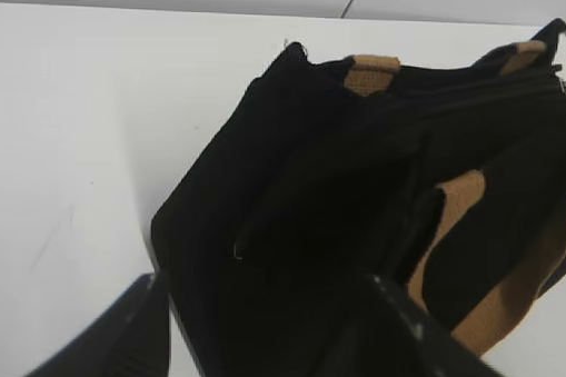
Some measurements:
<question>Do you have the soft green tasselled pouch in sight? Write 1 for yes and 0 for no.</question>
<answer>0</answer>
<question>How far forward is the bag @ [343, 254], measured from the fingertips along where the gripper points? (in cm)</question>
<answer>About 9.8 centimetres.</answer>
